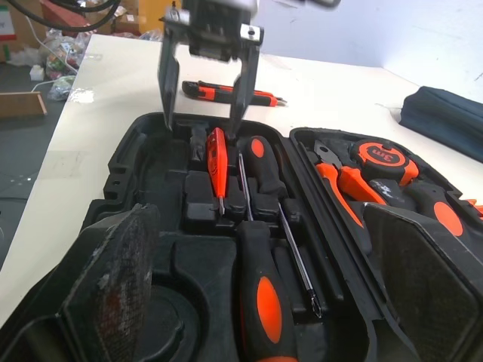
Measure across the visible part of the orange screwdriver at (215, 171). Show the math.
Actual size ≈ 1.6 cm
Edges: (207, 171), (228, 171)
Size in pixels = 228 − 207 = 21 px
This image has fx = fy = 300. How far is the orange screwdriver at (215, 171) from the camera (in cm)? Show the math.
Depth = focal length × actual size / size in pixels = 300 × 1.6 / 21 = 22.9 cm
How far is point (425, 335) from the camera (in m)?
0.066
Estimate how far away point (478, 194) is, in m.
0.316
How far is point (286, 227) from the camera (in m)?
0.198
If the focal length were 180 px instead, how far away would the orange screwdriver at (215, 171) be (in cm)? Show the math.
Depth = focal length × actual size / size in pixels = 180 × 1.6 / 21 = 13.7 cm
